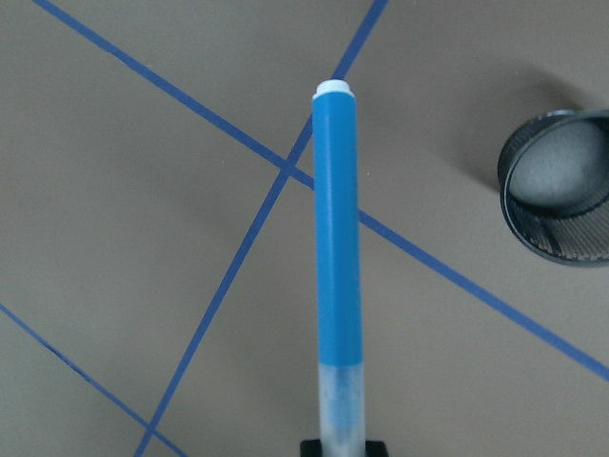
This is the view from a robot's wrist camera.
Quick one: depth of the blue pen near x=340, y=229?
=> It's 14.1 cm away.
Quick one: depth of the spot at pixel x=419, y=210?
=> It's 37.2 cm away.
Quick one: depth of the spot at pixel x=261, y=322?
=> It's 46.0 cm away.
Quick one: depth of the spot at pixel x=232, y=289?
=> It's 46.2 cm away.
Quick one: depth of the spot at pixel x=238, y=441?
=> It's 52.1 cm away.
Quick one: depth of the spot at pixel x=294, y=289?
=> It's 43.6 cm away.
